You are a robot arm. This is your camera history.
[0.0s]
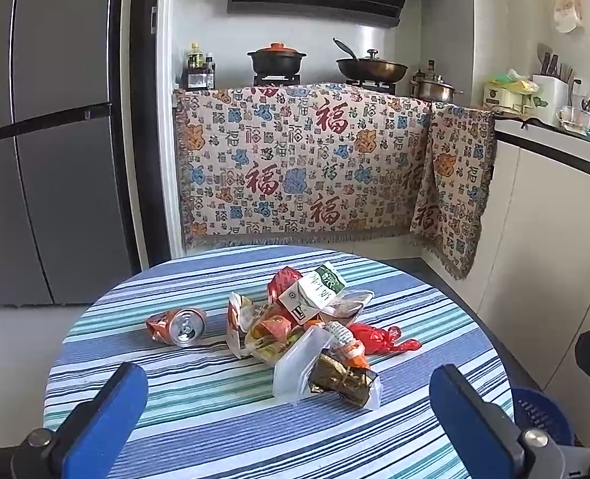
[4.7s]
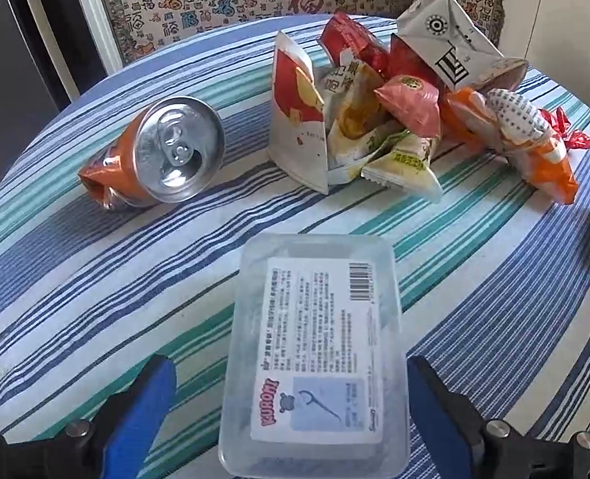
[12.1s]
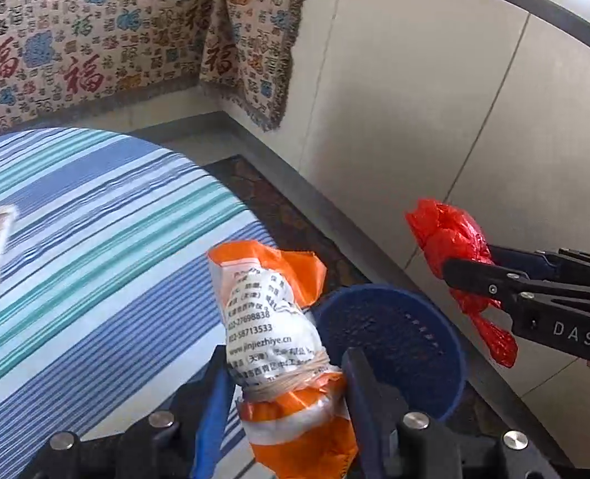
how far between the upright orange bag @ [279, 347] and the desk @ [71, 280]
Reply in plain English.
I get 18.6 cm.
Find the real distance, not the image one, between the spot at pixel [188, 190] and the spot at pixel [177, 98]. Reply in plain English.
I get 88.8 cm.
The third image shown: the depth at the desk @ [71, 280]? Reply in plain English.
It's about 20.5 cm away.
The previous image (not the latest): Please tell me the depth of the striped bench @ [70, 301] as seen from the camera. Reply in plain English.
About 15.8 cm from the camera.
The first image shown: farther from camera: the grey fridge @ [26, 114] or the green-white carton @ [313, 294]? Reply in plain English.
Looks like the grey fridge.
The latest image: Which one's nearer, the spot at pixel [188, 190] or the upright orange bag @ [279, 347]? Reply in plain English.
The upright orange bag @ [279, 347] sits closer.
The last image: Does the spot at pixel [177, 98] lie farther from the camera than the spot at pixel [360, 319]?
Yes
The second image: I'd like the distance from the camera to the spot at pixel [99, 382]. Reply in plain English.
It's roughly 13.3 cm from the lens.
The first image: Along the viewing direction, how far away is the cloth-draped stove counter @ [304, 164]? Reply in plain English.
It's about 121.1 cm away.
